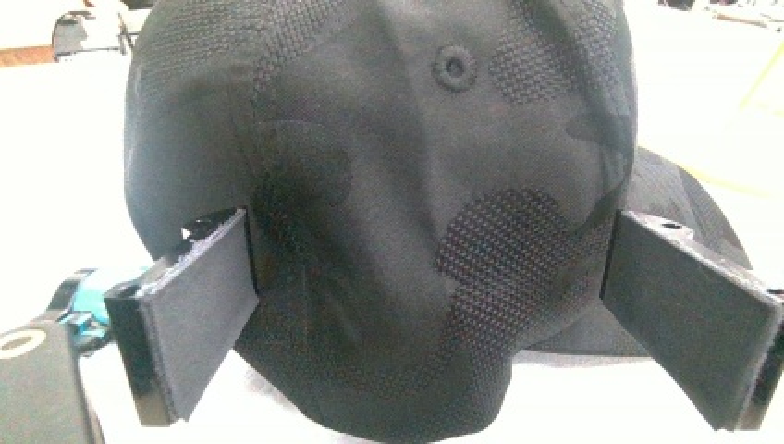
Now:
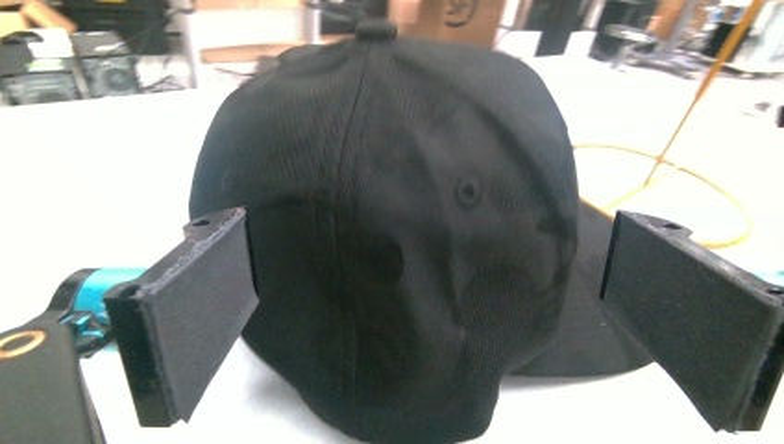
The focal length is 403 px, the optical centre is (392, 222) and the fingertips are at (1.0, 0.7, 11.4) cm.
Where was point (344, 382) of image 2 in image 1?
[294, 348]
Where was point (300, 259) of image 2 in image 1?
[218, 174]
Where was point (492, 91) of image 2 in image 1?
out of view
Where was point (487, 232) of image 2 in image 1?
[485, 130]
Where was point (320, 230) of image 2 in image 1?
[236, 127]
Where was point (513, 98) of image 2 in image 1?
out of view
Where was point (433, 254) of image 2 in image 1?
[399, 161]
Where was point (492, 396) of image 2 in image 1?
[501, 378]
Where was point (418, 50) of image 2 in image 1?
out of view
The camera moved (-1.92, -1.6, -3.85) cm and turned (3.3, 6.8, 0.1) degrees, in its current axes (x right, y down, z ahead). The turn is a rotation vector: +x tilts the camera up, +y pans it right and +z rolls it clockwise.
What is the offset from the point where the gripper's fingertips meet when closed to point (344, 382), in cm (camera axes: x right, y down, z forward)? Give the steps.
Same point in image 1: (294, 348)
Lens distortion: small
Without the rotation = (294, 348) rotated by (-3.3, -6.8, -0.1) degrees = (239, 380)
Parallax in x = 239 - 344 = -105 px
Pixels from centre = 239 - 392 = -153 px
Depth = (focal length * move right - pixels from centre * move ahead) / parallax = (403 * (-1.92) - (-153) * (-3.85)) / (-105) = (-773.76 - 589.05) / (-105) = -1362.81 / (-105) = 13.0 cm
Right of the camera = (x - centre x) * depth / focal length = (344 - 392) * 13.0 / 403 = -1.5 cm
Down from the camera = (y - centre y) * depth / focal length = (382 - 222) * 13.0 / 403 = 5.2 cm
From the fingertips = (right, down, depth) - fingertips = (-1.5, 5.2, 13.0) - (1.0, 0.7, 11.4) = (-2.5, 4.5, 1.6) cm
Would closing now pinch that exact spot? no
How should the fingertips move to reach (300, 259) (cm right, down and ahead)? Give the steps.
Same point in image 1: (218, 174)
Lens distortion: small
Without the rotation = (218, 174) rotated by (-3.3, -6.8, -0.1) degrees = (159, 196)
Parallax in x = 159 - 300 = -141 px
Pixels from centre = 159 - 392 = -233 px
Depth = (focal length * move right - pixels from centre * move ahead) / parallax = (403 * (-1.92) - (-233) * (-3.85)) / (-141) = (-773.76 - 897.05) / (-141) = -1670.81 / (-141) = 11.8 cm
Right of the camera = (x - centre x) * depth / focal length = (300 - 392) * 11.8 / 403 = -2.7 cm
Down from the camera = (y - centre y) * depth / focal length = (259 - 222) * 11.8 / 403 = 1.1 cm
From the fingertips = (right, down, depth) - fingertips = (-2.7, 1.1, 11.8) - (1.0, 0.7, 11.4) = (-3.7, 0.4, 0.4) cm
Would closing now pinch that exact spot? maybe
